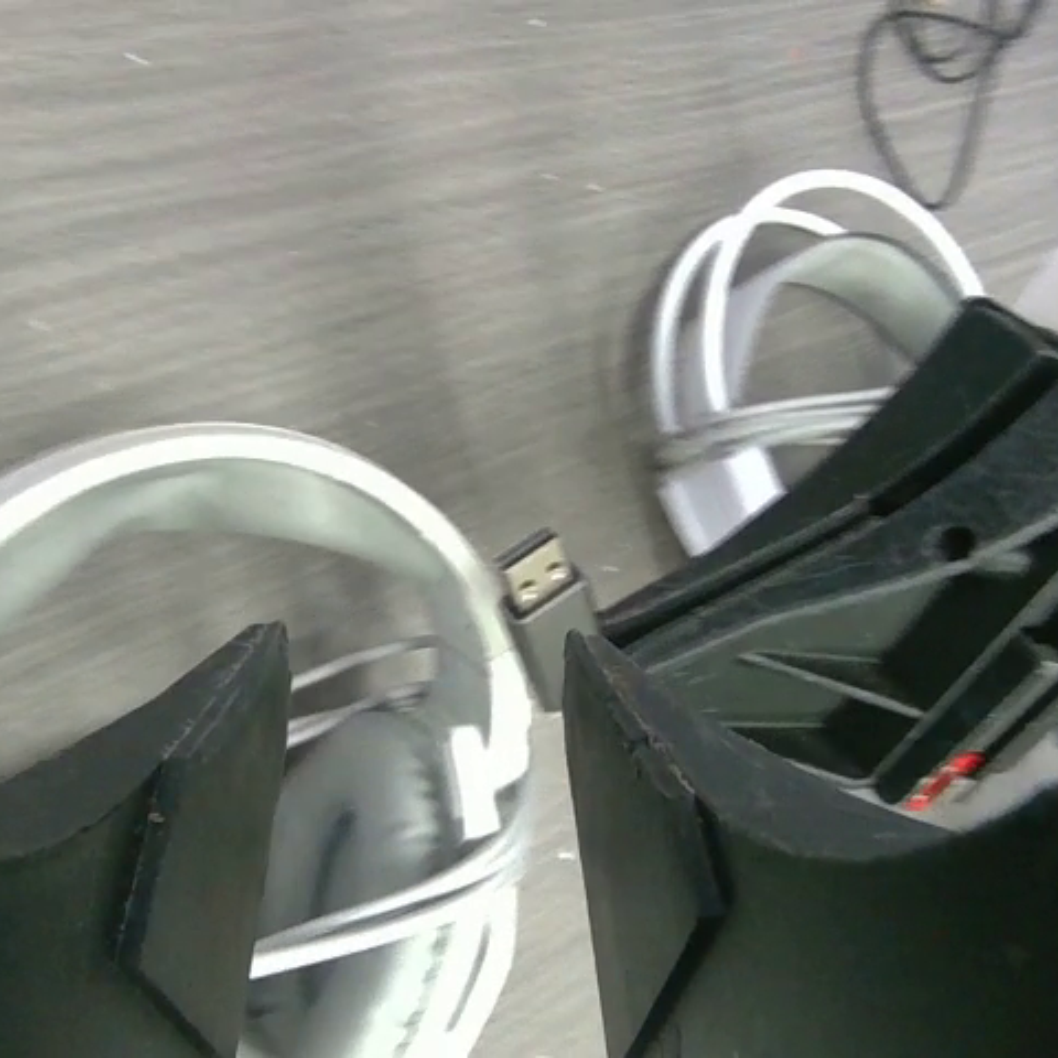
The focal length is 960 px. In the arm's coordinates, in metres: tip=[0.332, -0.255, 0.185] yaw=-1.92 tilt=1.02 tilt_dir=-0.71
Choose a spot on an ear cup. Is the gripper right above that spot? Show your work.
Ear cup: pixel (378, 1001)
Where the gripper would land: (162, 617)
Error right in the image ≈ 0.021 m
Error up in the image ≈ -0.082 m
Image right, in the arm's axes = (cos(yaw), sin(yaw)) = (cos(-1.92), sin(-1.92)) = (-0.342, -0.940)
Image up, in the arm's axes = (-sin(yaw), cos(yaw)) = (0.940, -0.342)
Move = error right × image right + error up × image up = 0.021 × (-0.342, -0.940) + (-0.082) × (0.940, -0.342) = (-0.084, 0.008) m
New position = tip + move = (0.332, -0.255) + (-0.084, 0.008) = (0.248, -0.247) m
Length of the move = √((-0.084)² + 0.008²) = 0.084 m
Lined up (within 0.02 m)? 0.084 ≥ 0.02, so no
